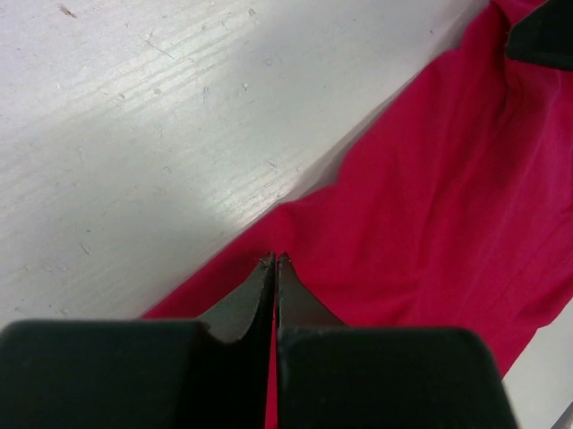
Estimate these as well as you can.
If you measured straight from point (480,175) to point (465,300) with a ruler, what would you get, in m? 0.075
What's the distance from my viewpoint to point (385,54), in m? 0.169
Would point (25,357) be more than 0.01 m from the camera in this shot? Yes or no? yes
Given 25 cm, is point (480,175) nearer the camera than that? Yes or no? yes
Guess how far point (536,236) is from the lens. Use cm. 23.1
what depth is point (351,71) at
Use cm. 16.3
